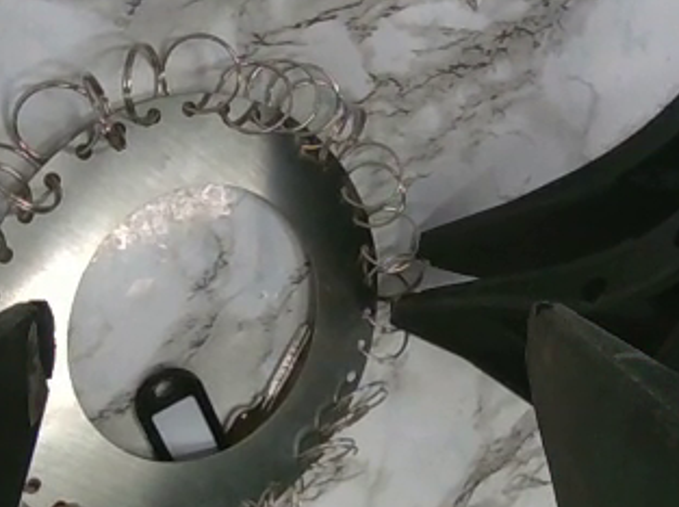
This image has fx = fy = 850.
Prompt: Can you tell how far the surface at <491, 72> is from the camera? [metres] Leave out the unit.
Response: 0.321

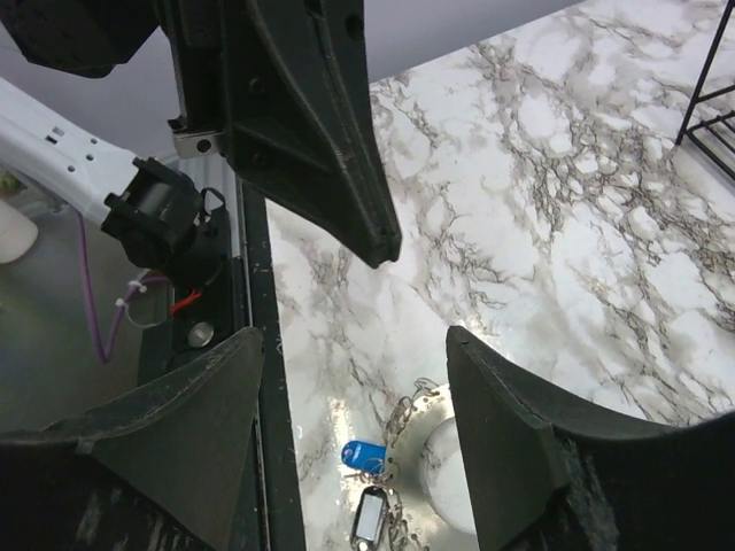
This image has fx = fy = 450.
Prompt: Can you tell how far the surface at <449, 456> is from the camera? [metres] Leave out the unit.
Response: 0.354

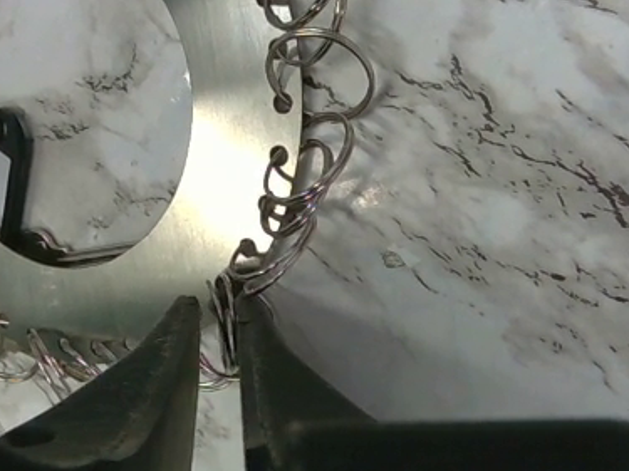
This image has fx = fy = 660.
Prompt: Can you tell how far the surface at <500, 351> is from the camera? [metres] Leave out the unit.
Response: 0.140

